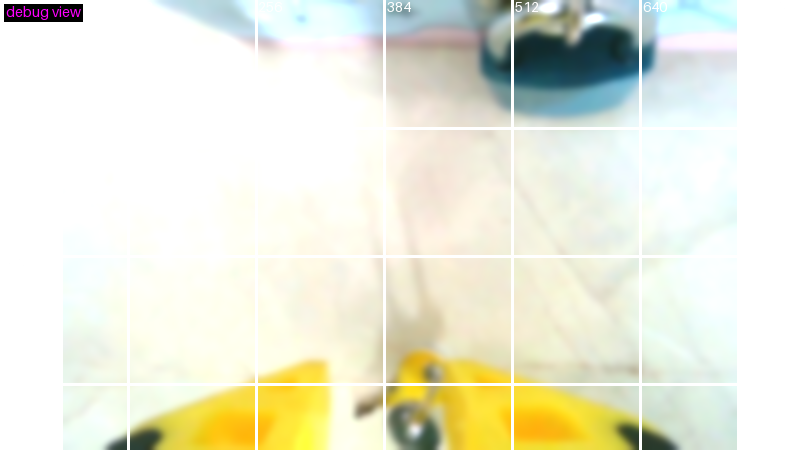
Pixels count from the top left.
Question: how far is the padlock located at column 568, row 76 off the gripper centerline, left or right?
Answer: Best guess: 2.7 centimetres right.

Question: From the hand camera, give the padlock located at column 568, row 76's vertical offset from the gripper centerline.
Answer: Around 6.3 centimetres up, I think.

